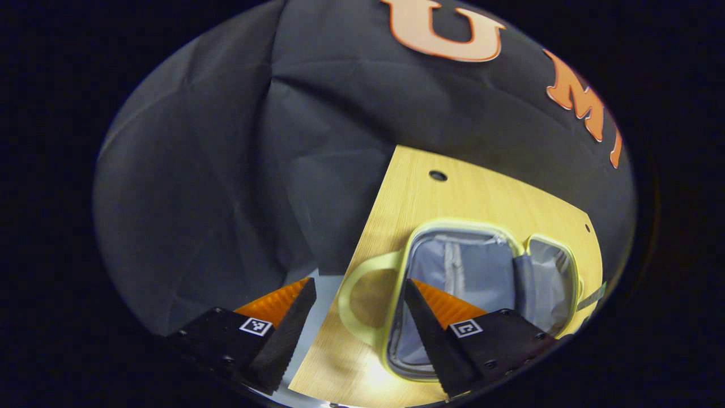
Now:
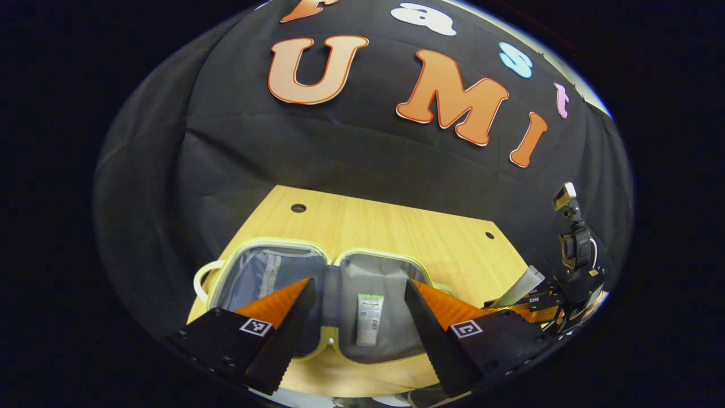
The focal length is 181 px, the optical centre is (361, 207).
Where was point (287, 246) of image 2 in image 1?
[467, 231]
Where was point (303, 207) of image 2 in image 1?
[443, 175]
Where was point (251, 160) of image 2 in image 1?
[370, 114]
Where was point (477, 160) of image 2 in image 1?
[594, 153]
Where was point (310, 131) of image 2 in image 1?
[458, 86]
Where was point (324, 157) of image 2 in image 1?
[470, 118]
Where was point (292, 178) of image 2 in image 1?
[423, 139]
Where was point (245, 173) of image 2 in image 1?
[359, 130]
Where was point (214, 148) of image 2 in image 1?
[314, 97]
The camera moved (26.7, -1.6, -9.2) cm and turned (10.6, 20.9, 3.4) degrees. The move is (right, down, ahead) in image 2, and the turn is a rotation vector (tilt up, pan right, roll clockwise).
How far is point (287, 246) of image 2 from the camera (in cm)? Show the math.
In image 1: (467, 231)
Lens distortion: too large to triangulate
Estimated depth: about 40.5 cm
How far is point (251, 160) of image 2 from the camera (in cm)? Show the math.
In image 1: (370, 114)
Lens distortion: too large to triangulate
Estimated depth: about 61.5 cm
